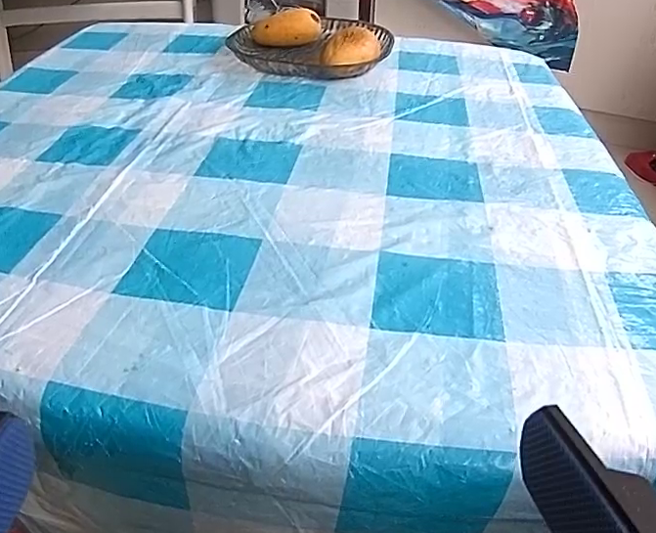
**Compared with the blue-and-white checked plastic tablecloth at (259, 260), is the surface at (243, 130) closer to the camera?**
No

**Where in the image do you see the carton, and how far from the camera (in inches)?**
Not in the image

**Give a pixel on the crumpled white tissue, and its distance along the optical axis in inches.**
Not in this picture

